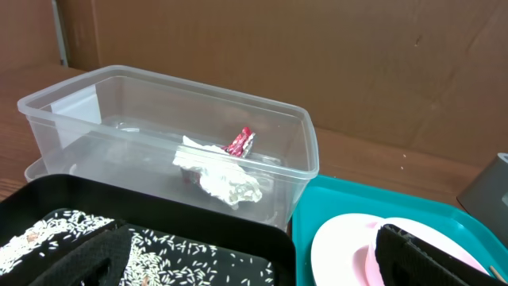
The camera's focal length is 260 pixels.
**Is the gap between the fingertips and the teal tray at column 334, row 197 smaller than 100 mm?**
no

